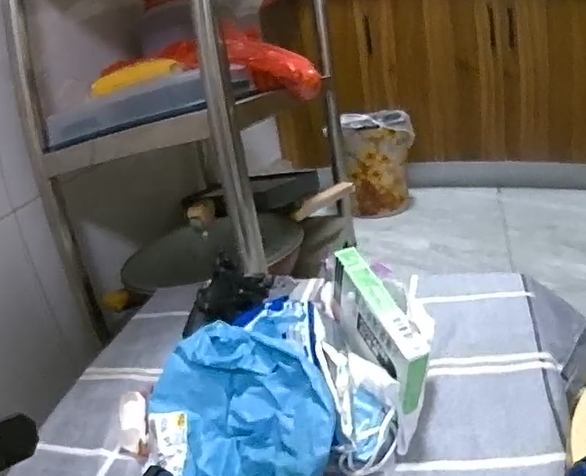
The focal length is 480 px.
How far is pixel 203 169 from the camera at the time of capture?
1271mm

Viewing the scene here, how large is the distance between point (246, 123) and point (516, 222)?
3.142ft

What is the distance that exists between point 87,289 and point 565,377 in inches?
29.95

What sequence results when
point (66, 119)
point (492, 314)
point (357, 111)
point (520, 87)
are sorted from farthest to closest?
point (357, 111) > point (520, 87) > point (66, 119) > point (492, 314)

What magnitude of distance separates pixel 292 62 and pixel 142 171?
44.2cm

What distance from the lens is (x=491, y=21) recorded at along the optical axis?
53.82 inches

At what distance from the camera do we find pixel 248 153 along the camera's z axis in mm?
1556

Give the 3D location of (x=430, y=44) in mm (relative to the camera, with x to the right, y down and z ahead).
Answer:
(422, -661, 1468)

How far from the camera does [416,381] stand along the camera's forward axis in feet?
1.064

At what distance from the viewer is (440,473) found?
0.299m

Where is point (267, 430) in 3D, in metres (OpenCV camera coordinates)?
(-0.020, 0.132, 0.316)

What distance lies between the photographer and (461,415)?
34.9 centimetres

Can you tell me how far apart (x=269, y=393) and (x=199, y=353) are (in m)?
0.070

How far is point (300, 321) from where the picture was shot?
15.06 inches

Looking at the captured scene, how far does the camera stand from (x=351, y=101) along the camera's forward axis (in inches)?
64.28

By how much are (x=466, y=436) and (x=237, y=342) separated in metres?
0.192

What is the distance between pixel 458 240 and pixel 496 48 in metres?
0.701

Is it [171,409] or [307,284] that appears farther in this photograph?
[307,284]

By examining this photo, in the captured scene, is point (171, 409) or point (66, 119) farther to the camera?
point (66, 119)

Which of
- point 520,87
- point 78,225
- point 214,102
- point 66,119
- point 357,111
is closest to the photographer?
point 214,102

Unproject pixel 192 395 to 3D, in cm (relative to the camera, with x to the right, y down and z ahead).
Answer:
(-8.4, 12.2, 36.7)

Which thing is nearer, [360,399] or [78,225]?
[360,399]

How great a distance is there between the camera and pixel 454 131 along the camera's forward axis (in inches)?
61.33
